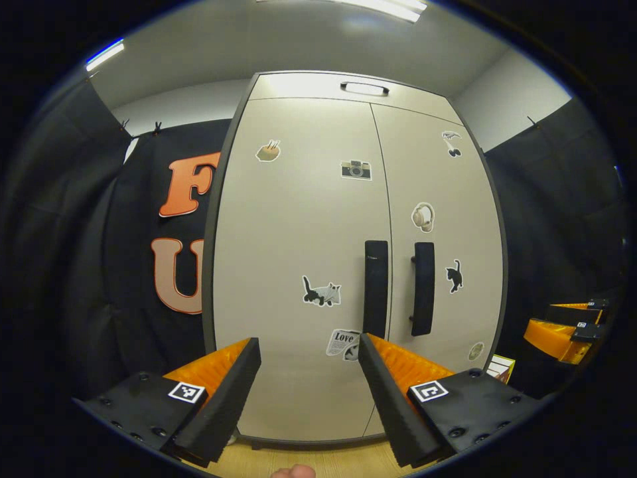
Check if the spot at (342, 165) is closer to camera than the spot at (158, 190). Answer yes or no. yes
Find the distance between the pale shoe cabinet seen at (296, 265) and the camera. 31.1 centimeters
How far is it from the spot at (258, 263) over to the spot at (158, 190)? 85.9 centimeters
